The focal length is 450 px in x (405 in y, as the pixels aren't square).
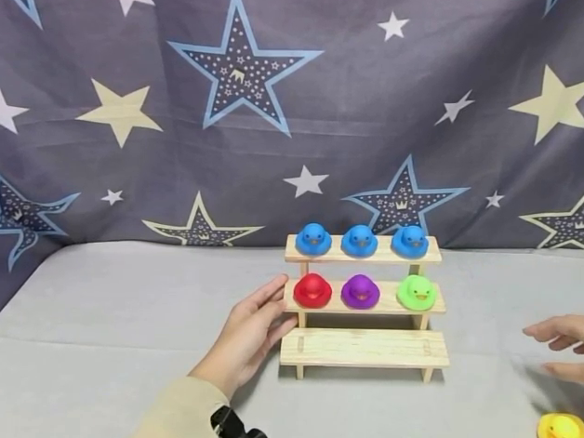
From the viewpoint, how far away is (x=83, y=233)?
2.657ft

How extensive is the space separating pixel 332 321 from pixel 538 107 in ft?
1.431

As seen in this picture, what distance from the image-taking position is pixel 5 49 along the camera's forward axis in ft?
1.882

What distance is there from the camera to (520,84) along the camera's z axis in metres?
0.585

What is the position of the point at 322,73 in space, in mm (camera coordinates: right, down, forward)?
(38, -199, 547)

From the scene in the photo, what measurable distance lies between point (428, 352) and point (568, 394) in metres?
0.170

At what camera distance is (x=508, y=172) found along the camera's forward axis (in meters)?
0.654

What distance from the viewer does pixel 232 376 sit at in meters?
0.479

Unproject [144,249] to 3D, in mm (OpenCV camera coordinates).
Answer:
(-255, 59, 799)

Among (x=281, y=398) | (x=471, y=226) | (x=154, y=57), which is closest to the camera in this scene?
(x=281, y=398)

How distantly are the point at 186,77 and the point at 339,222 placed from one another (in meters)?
0.333

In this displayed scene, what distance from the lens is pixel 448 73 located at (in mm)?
530

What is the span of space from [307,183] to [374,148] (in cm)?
11.1

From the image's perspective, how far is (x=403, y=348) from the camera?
0.541m

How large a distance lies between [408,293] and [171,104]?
1.393 feet

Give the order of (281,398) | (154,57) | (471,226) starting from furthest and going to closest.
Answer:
(471,226)
(154,57)
(281,398)

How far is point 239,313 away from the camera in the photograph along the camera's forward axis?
523 mm

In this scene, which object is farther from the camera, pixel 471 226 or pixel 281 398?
pixel 471 226

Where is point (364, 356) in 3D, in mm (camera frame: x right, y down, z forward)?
(86, 181, 537)

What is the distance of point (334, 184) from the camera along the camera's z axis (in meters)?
0.658

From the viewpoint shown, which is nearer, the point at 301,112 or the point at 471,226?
the point at 301,112

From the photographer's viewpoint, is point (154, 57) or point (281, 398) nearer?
point (281, 398)

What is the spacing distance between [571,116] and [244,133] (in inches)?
16.97
